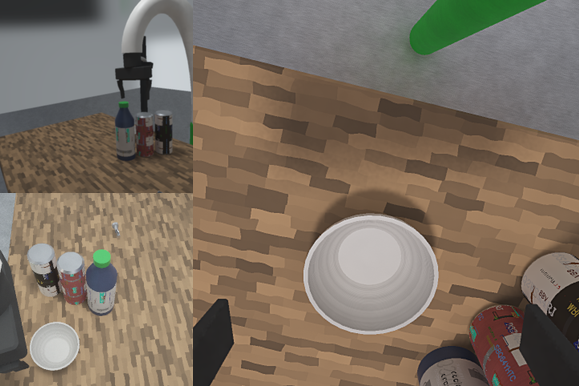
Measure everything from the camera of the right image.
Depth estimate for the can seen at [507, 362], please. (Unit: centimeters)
24.7 cm
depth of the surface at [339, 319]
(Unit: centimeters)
26.1 cm
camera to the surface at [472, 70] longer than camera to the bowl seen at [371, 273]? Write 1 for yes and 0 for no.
1
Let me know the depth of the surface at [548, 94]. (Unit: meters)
1.048 m
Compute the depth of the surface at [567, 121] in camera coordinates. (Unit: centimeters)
107.7 cm
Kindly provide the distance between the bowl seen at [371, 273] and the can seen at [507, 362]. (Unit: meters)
0.115 m
